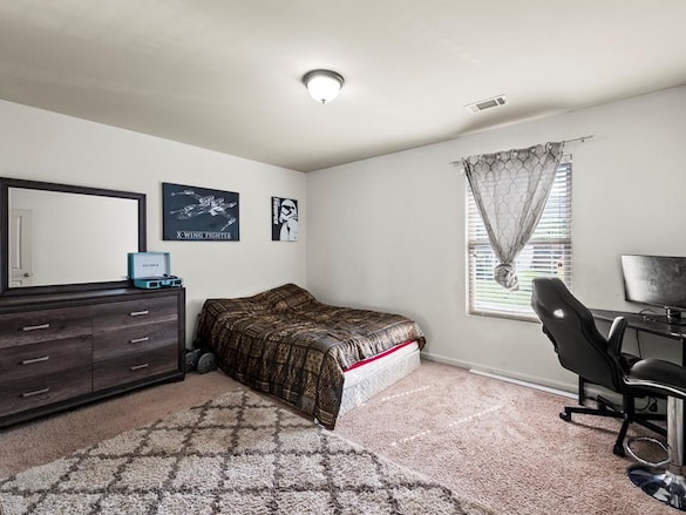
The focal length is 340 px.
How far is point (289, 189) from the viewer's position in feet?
15.9

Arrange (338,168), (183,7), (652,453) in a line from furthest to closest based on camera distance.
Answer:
(338,168)
(652,453)
(183,7)

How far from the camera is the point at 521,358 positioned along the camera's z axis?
10.8 ft

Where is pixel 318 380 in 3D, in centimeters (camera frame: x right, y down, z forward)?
(-19, 92, 256)

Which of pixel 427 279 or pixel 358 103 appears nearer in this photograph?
pixel 358 103

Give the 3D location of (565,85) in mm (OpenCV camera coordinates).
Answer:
(1598, -1241, 2503)

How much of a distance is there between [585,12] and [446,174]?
2.02m

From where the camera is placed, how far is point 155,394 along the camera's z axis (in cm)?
287

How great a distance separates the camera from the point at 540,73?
2327 mm

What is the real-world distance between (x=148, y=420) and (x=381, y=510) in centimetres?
179

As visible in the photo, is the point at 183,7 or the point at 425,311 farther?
the point at 425,311

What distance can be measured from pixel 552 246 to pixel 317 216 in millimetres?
2933

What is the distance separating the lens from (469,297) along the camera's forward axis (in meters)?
3.62

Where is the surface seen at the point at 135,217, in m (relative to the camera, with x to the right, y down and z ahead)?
(-2.03, -0.39, 3.26)

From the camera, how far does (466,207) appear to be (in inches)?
142

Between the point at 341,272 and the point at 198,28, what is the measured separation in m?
3.30

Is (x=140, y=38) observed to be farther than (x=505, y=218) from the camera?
No

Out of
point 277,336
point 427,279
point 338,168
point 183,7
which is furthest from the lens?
point 338,168

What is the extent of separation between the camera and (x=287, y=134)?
339 centimetres

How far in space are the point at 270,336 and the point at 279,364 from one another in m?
0.30

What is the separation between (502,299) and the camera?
3436 millimetres

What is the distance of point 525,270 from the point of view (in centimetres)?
327

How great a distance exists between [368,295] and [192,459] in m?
2.78
